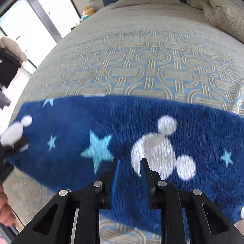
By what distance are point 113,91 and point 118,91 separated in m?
0.01

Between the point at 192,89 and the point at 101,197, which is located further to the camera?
the point at 192,89

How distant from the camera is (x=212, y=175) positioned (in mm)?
106

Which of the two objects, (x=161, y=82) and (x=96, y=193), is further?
(x=161, y=82)

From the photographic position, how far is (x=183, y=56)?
25.9 cm

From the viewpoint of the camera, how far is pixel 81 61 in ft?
1.13

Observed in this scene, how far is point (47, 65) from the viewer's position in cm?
43.7

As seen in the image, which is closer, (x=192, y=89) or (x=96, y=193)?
(x=96, y=193)

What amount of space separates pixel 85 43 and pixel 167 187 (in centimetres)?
57.5

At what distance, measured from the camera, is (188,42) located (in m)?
0.28

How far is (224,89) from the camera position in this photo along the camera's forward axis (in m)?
0.19

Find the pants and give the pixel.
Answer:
(148, 150)

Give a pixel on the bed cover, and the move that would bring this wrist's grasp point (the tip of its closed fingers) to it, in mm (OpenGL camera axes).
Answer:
(148, 65), offset (53, 192, -139)

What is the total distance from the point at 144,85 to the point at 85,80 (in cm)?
16.7

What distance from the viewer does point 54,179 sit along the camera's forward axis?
179mm

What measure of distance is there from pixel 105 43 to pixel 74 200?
1.542ft

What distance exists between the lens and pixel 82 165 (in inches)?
6.89

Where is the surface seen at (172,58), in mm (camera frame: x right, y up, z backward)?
(132, 179, -261)

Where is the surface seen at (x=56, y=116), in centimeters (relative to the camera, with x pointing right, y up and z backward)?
(-15.0, 1.5, -23.5)
